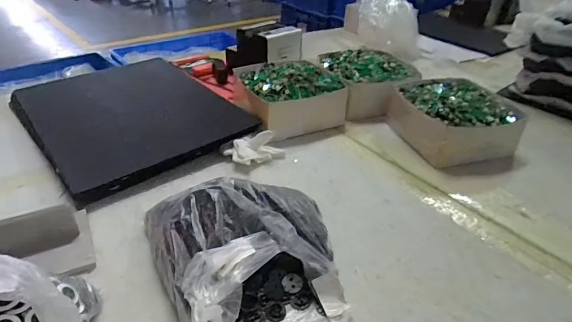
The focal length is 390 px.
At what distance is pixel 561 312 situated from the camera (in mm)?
498

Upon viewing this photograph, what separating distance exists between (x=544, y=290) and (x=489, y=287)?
7.1 cm

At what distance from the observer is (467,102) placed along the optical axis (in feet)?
2.480

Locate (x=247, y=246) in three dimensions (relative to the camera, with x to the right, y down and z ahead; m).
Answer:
(-0.045, 0.101, 0.453)

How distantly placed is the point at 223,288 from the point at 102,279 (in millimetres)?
197

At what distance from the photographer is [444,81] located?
35.07 inches

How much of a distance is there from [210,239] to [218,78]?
2.161 ft

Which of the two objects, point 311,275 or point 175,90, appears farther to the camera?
point 175,90

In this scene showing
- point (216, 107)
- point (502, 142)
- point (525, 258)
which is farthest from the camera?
point (216, 107)

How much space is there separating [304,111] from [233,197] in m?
0.354

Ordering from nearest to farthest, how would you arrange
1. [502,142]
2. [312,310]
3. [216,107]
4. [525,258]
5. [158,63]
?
1. [312,310]
2. [525,258]
3. [502,142]
4. [216,107]
5. [158,63]

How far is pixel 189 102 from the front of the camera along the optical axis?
2.722 ft

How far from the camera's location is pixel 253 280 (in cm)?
50.1

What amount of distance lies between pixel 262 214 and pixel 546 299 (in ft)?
1.304

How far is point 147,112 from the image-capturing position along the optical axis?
77.7 cm

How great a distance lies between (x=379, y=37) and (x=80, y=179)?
0.965 meters

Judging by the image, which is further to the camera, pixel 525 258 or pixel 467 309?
pixel 525 258

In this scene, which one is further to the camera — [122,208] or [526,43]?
[526,43]

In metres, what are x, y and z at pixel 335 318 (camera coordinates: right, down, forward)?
(0.060, 0.193, 0.471)

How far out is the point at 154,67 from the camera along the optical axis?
3.078 feet

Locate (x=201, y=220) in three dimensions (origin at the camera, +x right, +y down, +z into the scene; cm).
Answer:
(-10.8, 7.5, 49.0)

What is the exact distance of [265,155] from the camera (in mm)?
752

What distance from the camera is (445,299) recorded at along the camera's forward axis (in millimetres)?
512
